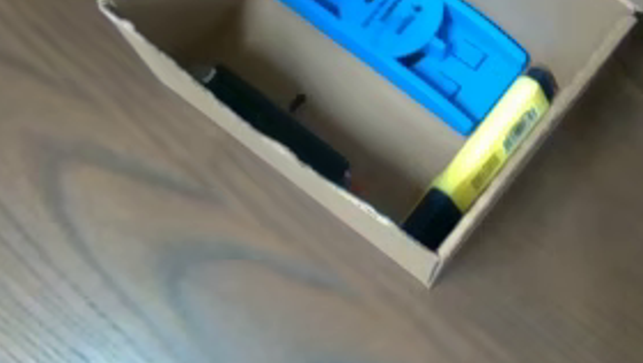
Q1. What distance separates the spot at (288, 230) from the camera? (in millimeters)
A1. 408 millimeters.

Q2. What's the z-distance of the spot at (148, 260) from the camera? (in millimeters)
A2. 410 millimeters.

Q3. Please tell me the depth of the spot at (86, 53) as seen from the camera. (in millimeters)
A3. 445 millimeters.

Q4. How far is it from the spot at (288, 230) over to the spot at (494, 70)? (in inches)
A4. 5.5 inches.

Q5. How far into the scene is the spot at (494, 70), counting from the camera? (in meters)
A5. 0.405 meters.

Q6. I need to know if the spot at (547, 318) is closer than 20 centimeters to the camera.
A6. Nope.

